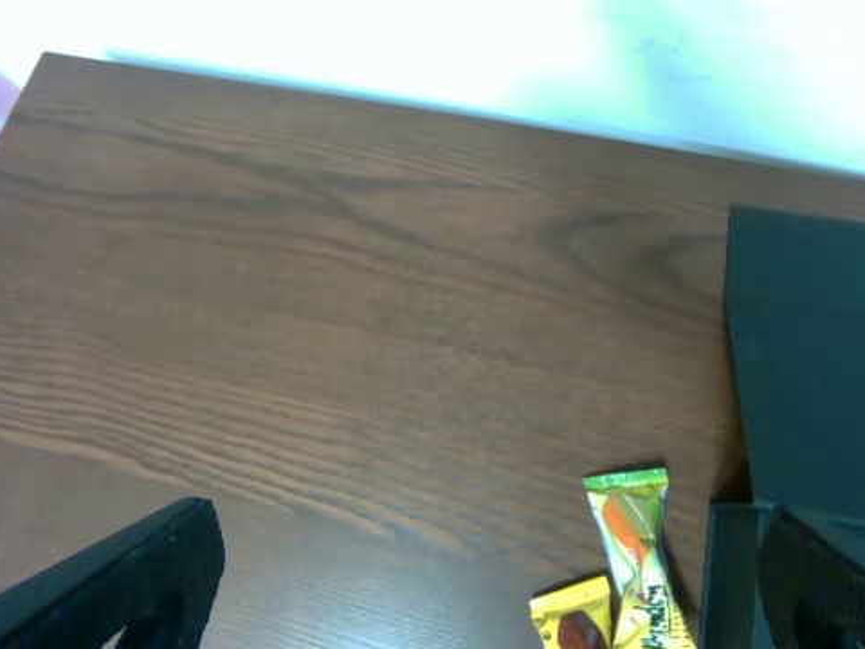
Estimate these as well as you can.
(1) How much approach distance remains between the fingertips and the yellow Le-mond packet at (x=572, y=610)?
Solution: 0.192 m
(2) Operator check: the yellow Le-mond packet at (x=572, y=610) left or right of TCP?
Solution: right
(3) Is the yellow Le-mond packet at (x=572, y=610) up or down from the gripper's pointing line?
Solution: down
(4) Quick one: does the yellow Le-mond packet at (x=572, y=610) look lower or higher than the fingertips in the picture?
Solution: lower
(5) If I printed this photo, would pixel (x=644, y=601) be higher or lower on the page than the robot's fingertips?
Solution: lower
